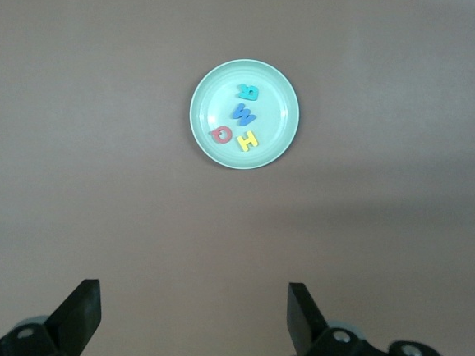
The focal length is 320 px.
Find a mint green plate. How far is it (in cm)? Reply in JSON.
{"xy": [227, 90], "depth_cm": 59.9}
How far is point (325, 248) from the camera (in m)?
0.63
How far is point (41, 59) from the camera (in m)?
0.61
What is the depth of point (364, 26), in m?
0.58
